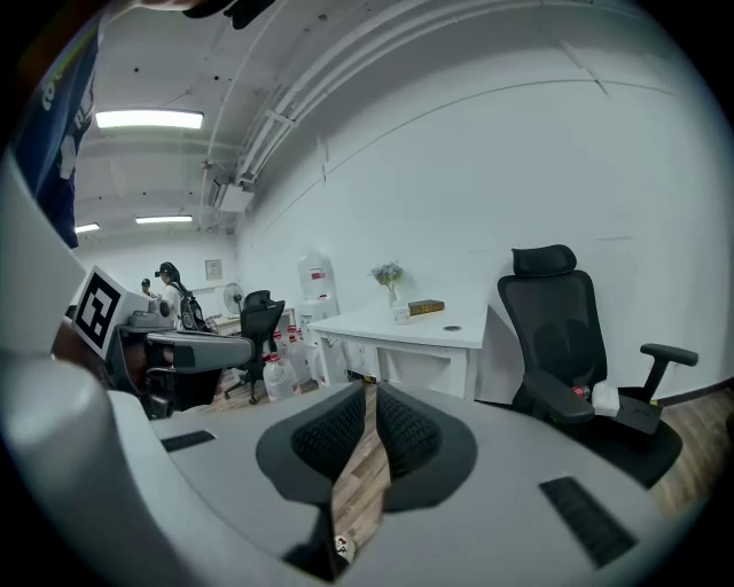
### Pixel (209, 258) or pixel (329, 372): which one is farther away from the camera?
pixel (209, 258)

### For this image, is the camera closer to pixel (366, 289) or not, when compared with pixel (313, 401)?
No.

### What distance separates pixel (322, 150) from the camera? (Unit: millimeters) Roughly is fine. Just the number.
1685

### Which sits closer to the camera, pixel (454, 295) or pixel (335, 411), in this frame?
pixel (335, 411)

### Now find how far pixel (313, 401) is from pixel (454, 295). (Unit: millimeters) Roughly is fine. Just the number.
1157

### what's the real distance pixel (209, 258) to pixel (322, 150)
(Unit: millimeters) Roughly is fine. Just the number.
4814

